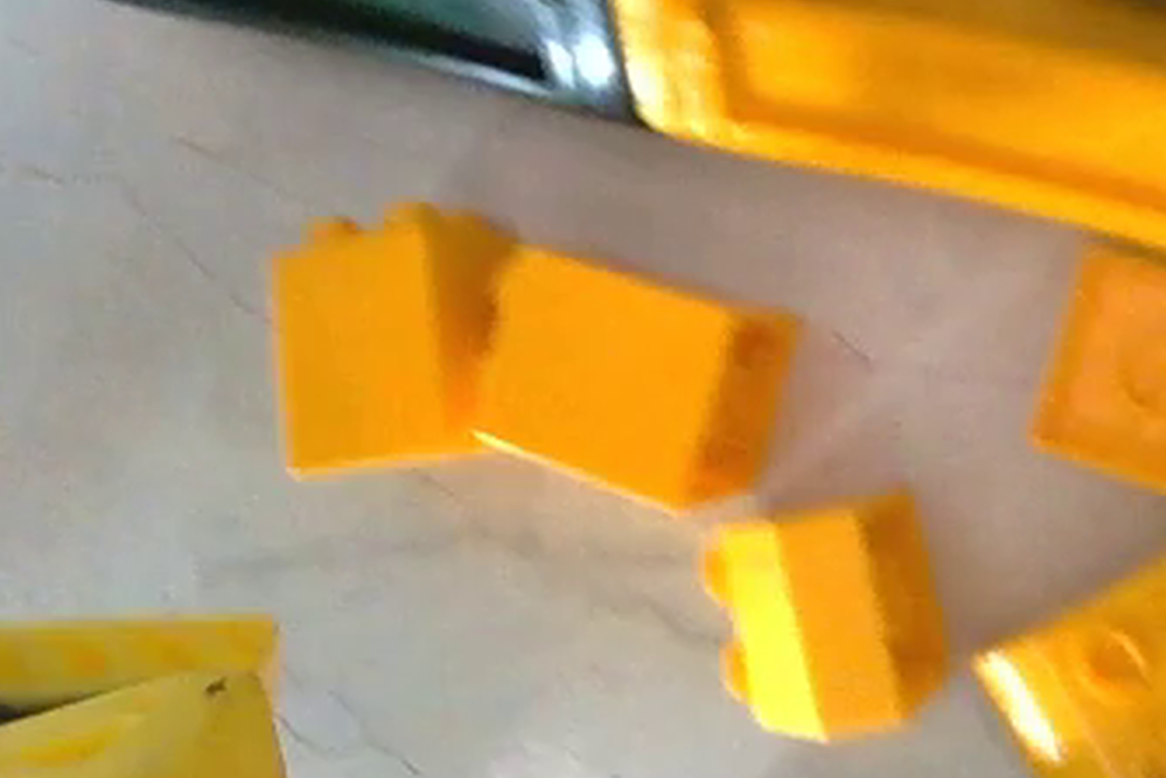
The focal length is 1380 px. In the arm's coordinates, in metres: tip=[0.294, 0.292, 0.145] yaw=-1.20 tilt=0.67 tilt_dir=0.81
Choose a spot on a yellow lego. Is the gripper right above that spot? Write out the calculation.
Yellow lego: pixel (1150, 702)
Spot straight below the gripper: (1045, 546)
Gap right in the picture: about 0.017 m
Gap up in the picture: about -0.020 m
Picture right, in the arm's axes = (cos(yaw), sin(yaw)) = (cos(-1.20), sin(-1.20)) = (0.362, -0.932)
Picture up, in the arm's axes = (-sin(yaw), cos(yaw)) = (0.932, 0.362)
Move = gap right * picture right + gap up * picture up = 0.017 * (0.362, -0.932) + (-0.020) * (0.932, 0.362) = (-0.012, -0.023) m
New position = tip + move = (0.294, 0.292) + (-0.012, -0.023) = (0.282, 0.269) m
Length of the move = sqrt((-0.012)^2 + (-0.023)^2) = 0.026 m
Lined up (within 0.02 m)? 0.026 >= 0.02, so no
